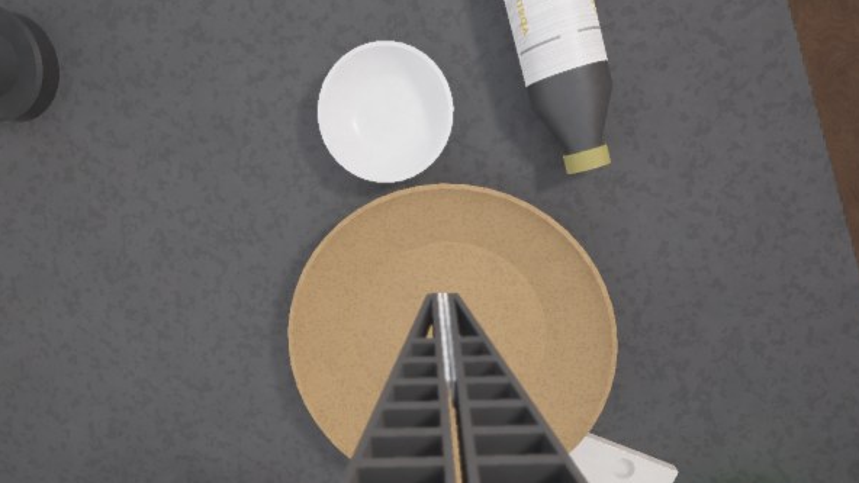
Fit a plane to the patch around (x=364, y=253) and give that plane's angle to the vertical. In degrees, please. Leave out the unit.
61
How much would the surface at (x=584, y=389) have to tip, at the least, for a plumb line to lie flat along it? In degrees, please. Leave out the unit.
56
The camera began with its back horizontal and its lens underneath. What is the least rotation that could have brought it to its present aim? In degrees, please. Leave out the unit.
11
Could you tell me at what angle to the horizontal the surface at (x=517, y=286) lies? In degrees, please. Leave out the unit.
0
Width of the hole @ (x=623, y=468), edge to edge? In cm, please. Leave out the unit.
1.9
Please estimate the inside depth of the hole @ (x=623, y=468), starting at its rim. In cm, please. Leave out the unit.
0.8
